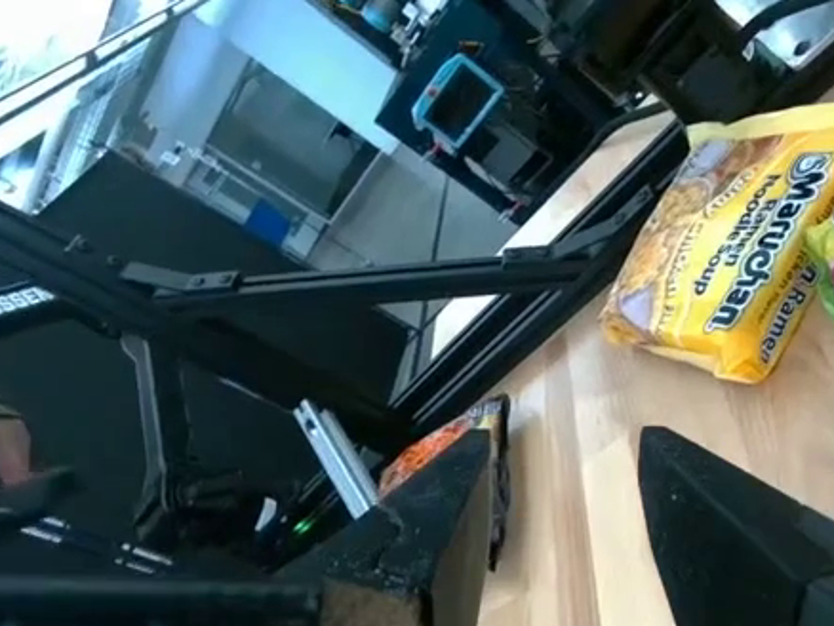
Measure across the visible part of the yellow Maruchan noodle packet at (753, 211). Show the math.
Actual size ≈ 13.9 cm
Edges: (682, 361), (803, 107)
Size in pixels = √((803 - 682)² + (361 - 107)²) = 281 px
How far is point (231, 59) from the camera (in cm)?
420.9
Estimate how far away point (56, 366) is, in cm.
218.1
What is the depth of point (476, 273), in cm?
41.4
